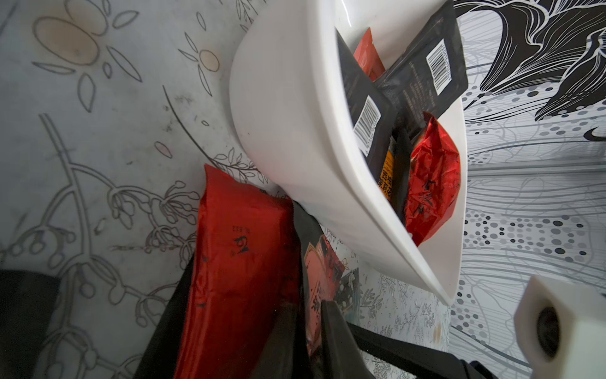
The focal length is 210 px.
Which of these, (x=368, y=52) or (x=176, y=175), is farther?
(x=368, y=52)

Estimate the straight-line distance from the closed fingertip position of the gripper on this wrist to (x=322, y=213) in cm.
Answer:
4.3

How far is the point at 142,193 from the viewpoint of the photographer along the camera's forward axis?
0.244 ft

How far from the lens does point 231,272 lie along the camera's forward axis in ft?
0.25

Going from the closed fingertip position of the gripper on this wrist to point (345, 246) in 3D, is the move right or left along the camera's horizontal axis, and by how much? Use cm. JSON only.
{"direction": "right", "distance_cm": 3.1}

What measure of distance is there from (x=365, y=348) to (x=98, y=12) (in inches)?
7.27

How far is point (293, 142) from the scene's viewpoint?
0.227ft

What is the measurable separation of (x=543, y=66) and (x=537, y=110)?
0.12 metres

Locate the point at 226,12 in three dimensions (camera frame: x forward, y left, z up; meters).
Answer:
(0.096, 0.036, 0.075)

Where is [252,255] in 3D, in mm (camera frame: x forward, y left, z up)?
(85, 21, -24)

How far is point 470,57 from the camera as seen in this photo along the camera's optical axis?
42.0 centimetres

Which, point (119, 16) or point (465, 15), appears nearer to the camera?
point (119, 16)

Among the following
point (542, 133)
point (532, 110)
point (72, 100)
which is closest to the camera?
point (72, 100)

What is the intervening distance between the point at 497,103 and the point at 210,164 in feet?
2.13

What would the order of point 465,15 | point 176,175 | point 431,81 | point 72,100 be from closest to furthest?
point 72,100, point 176,175, point 431,81, point 465,15

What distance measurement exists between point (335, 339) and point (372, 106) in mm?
116

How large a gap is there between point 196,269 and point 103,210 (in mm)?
33

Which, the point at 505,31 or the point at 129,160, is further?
the point at 505,31

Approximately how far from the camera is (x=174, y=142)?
0.268 ft

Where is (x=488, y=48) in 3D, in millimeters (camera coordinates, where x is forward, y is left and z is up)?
(399, -341, 251)

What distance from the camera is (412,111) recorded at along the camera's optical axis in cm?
17.2

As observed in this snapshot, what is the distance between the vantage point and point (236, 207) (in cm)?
8.4

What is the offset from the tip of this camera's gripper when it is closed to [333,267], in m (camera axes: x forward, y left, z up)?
(0.053, -0.019, 0.001)

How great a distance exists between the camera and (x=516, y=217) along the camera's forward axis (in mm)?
603

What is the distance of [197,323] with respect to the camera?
69 mm

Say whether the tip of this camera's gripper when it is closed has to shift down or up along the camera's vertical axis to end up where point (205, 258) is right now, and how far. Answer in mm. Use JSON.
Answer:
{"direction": "up", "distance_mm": 29}

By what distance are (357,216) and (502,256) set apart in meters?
0.74
